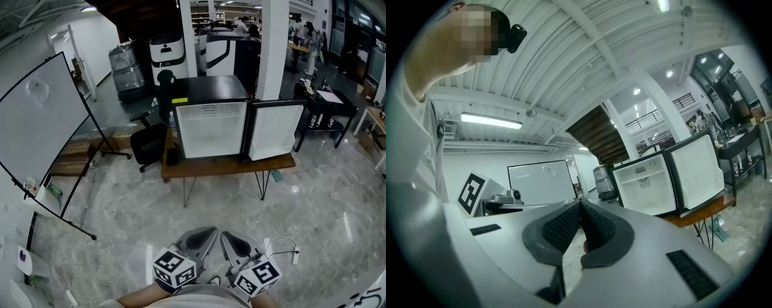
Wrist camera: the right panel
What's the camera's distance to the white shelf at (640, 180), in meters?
approximately 0.732 m
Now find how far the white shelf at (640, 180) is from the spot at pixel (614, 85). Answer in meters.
approximately 1.774 m
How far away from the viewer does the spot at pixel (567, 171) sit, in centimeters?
approximately 198.4 cm
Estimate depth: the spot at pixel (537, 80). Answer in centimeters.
approximately 120.4 cm
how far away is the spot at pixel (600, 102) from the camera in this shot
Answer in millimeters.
approximately 1875 mm
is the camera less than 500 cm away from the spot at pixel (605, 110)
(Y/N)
Y
